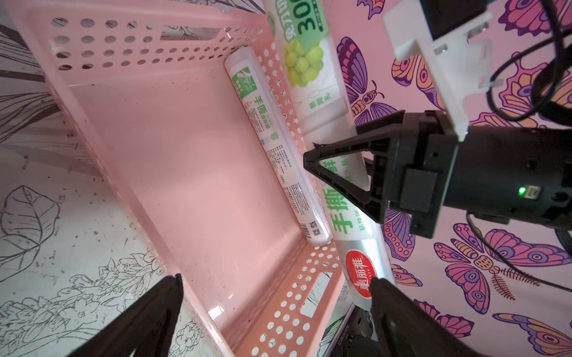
Q: How far must I translate sideways so my jaws align with the shallow pink perforated plastic basket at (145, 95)? Tell me briefly.
A: Approximately 13.9 cm left.
Q: Tell me the up/down offset of the shallow pink perforated plastic basket relative to the end effector's line of sight in the wrist image. Answer in a sentence.
A: Jog 6.2 cm up.
Q: If we only count the gripper's forward direction, how far is the shallow pink perforated plastic basket from the fingertips? Tell me briefly.
A: Looks like 16.5 cm.
